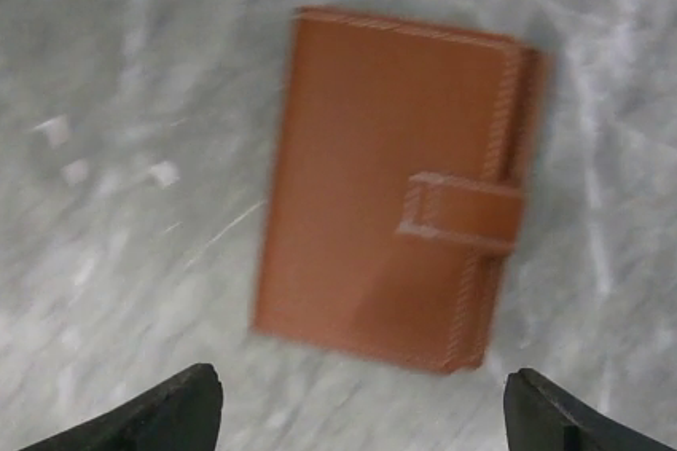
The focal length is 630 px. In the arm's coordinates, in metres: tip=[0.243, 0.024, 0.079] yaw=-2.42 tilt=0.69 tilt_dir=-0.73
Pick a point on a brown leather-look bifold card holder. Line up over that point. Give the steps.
Brown leather-look bifold card holder: at (408, 144)
Where the gripper would land: (391, 328)
Gap right in the picture ≈ 0.005 m
Gap up in the picture ≈ 0.057 m
Picture right, in the arm's axes = (cos(yaw), sin(yaw)) = (cos(-2.42), sin(-2.42)) = (-0.751, -0.661)
Picture up, in the arm's axes = (-sin(yaw), cos(yaw)) = (0.661, -0.751)
Move = gap right · picture right + gap up · picture up = 0.005 · (-0.751, -0.661) + 0.057 · (0.661, -0.751) = (0.034, -0.046) m
New position = tip + move = (0.243, 0.024) + (0.034, -0.046) = (0.277, -0.022) m
Distance to move = √(0.034² + (-0.046)²) = 0.057 m
Lined up before moving (within 0.02 m)? 0.057 ≥ 0.02, so no
